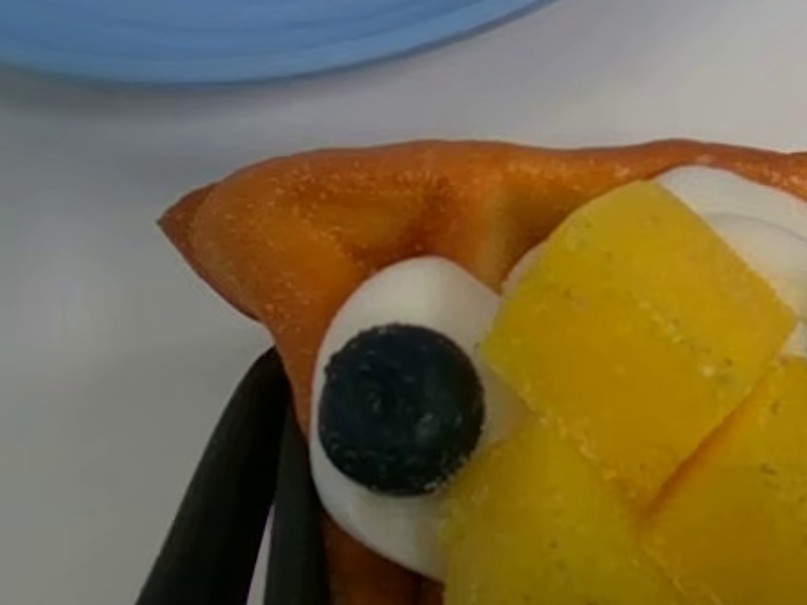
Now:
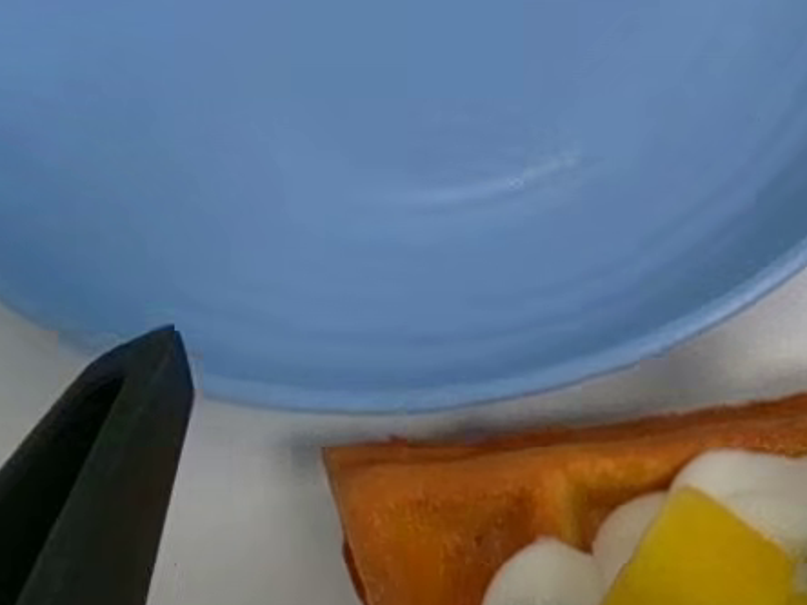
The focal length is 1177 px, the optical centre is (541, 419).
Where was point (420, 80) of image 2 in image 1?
out of view
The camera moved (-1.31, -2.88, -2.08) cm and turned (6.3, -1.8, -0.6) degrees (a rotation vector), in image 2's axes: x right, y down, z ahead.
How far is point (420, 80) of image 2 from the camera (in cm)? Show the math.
In image 1: out of view, so can't triangulate
Depth ≈ 20.2 cm
